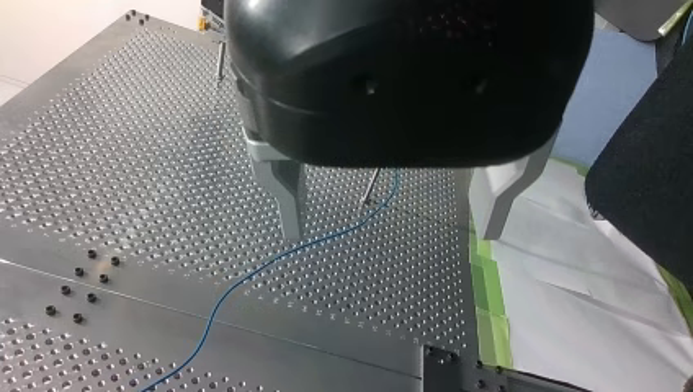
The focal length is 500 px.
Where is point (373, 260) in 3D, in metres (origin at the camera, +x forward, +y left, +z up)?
(0.773, -0.033, -0.077)

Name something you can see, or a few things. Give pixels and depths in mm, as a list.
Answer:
- slim post [371,185]: 856 mm

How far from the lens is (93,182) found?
2.370ft

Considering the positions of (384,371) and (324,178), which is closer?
(384,371)

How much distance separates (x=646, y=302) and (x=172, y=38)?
1.084m

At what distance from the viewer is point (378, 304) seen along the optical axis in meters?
0.712

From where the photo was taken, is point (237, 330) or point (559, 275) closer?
point (237, 330)

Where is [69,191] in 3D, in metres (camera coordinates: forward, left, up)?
(0.696, 0.395, 0.027)

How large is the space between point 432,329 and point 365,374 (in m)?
0.135

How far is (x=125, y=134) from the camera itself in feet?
2.671

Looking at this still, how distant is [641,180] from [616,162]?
6.4cm

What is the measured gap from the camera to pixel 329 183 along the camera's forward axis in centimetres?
87.7

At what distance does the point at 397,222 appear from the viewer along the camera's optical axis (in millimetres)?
854

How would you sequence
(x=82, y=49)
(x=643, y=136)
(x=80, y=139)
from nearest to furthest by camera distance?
(x=80, y=139)
(x=82, y=49)
(x=643, y=136)

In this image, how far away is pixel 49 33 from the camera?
1.549 m

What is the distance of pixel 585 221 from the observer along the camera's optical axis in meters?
1.070

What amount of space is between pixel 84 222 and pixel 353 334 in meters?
0.389

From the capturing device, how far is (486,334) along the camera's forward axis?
73.3 centimetres
